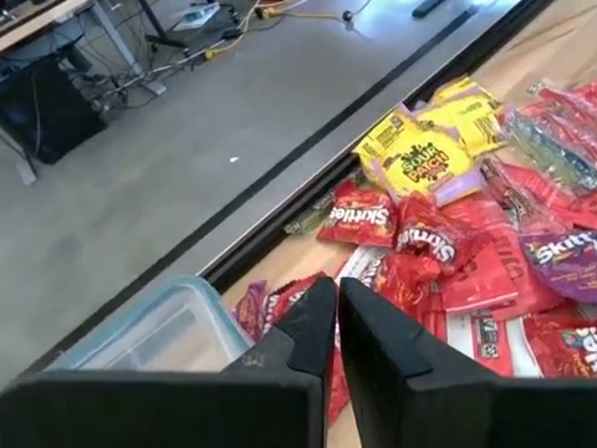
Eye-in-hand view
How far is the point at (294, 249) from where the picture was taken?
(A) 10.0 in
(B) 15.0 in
(B)
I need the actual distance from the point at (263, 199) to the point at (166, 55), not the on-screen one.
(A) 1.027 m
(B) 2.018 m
(B)
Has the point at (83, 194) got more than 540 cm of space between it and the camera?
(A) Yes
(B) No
(B)
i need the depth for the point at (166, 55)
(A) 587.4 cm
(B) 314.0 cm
(B)
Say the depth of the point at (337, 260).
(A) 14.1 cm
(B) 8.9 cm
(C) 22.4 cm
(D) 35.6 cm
(D)
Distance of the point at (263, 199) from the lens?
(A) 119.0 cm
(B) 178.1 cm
(B)
